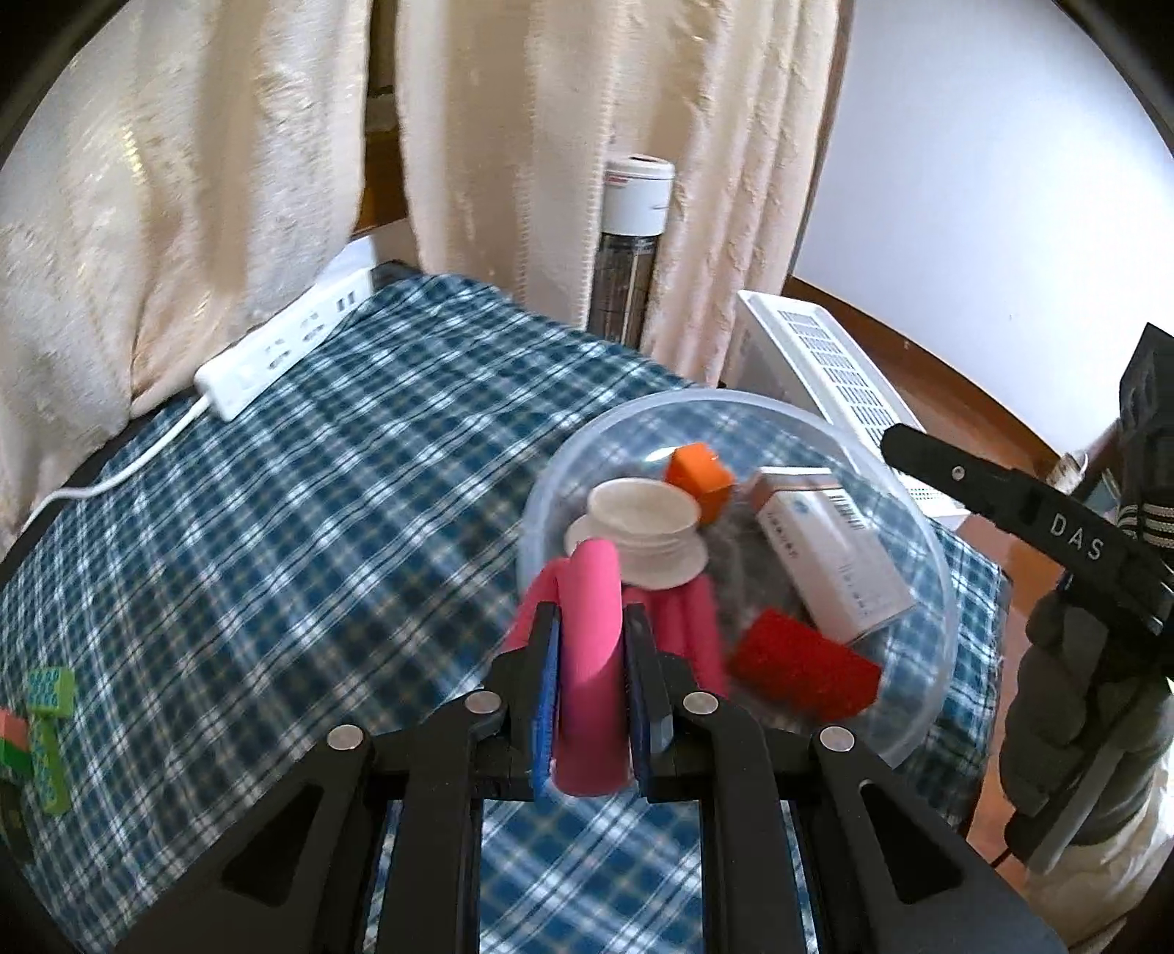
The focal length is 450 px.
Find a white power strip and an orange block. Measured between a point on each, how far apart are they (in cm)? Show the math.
White power strip: at (287, 346), depth ≈ 29.6 cm
Orange block: at (698, 474), depth ≈ 22.0 cm
Difference in the image plane ≈ 32.2 cm
Depth difference = 29.6 - 22.0 = 7.6 cm
Straight-line distance = sqrt(difference in the image plane^2 + depth difference^2) = sqrt(32.2^2 + 7.6^2) = 33.1 cm
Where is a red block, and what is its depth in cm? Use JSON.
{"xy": [804, 665], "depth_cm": 15.9}
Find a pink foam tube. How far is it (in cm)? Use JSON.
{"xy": [591, 661], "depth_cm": 9.8}
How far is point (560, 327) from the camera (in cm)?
35.8
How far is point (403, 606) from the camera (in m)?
0.195
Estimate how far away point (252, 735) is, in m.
0.143
